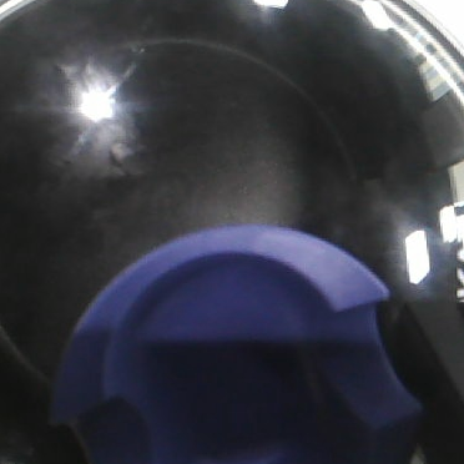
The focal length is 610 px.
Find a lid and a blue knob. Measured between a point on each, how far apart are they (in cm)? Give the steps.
Lid: pixel (151, 86), depth ≈ 21.0 cm
Blue knob: pixel (228, 391), depth ≈ 9.8 cm
Difference across the image ≈ 7.2 cm
Depth difference = 21.0 − 9.8 = 11.2 cm
Total distance = √(difference across the image² + depth difference²) = √(7.2² + 11.2²) = 13.3 cm
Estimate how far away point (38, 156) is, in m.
0.208
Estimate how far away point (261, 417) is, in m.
0.098
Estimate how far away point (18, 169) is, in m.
0.208
